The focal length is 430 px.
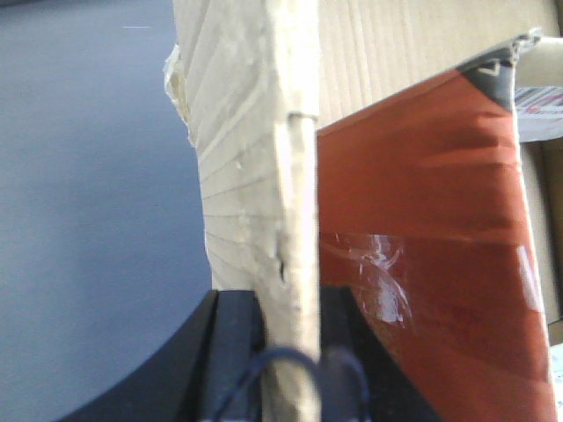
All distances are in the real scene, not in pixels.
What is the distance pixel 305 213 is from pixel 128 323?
481 mm

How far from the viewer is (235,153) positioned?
0.116m

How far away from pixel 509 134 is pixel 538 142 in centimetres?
23.8

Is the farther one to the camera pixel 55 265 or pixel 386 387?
pixel 55 265

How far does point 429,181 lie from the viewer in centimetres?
13.3

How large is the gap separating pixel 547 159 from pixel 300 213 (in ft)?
0.965

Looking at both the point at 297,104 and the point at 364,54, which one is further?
the point at 364,54

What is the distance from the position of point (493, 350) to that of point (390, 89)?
0.195 m

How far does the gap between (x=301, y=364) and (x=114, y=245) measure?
1.696 ft

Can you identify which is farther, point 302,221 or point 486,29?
point 486,29

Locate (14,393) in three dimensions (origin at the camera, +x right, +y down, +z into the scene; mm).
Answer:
(-260, 204, 442)

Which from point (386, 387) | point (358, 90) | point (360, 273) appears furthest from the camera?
point (358, 90)

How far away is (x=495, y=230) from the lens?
0.368 ft

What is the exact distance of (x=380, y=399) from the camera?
0.071 meters

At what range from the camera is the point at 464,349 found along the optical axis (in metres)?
0.138

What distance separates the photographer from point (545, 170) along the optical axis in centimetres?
30.9

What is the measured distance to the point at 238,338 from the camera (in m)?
0.089

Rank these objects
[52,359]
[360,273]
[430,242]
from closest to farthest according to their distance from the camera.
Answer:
[430,242], [360,273], [52,359]

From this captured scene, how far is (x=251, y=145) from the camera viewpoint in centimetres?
9.9

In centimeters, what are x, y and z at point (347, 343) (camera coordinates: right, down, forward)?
(1.5, 2.9, 8.4)

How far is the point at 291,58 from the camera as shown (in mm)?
79

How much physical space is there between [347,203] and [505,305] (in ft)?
0.265

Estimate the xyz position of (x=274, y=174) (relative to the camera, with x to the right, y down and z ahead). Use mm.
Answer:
(1, -3, 85)
